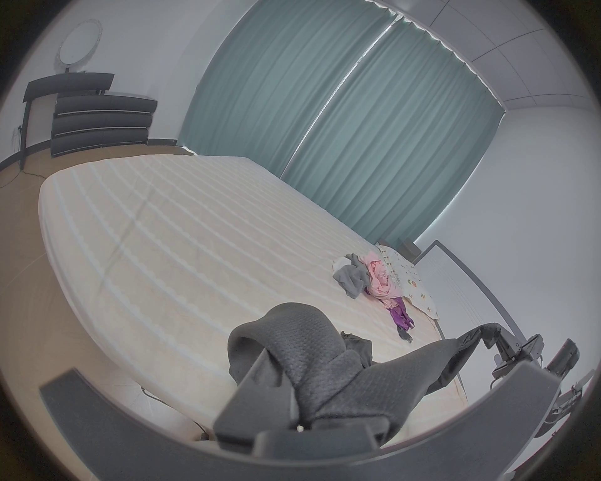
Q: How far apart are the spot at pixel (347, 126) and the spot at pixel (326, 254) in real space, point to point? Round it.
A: 1.4 m
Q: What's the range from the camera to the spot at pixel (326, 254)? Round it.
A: 0.8 m
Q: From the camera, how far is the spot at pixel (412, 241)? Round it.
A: 1.7 m
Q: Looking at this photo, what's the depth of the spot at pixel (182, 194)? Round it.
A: 0.5 m
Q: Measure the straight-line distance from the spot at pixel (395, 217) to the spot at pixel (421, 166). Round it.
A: 0.6 m
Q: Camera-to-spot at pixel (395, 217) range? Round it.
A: 1.6 m
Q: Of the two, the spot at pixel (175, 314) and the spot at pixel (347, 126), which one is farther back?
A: The spot at pixel (347, 126)
